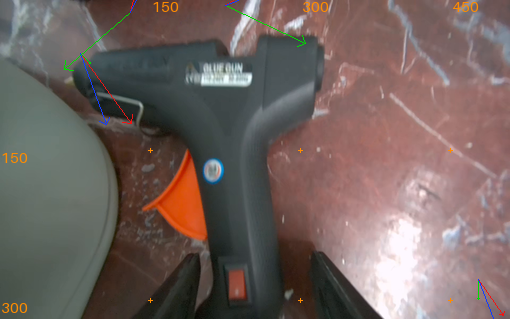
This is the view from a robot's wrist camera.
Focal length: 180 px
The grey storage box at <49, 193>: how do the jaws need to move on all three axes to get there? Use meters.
0.088 to the left, 0.041 up, 0.000 back
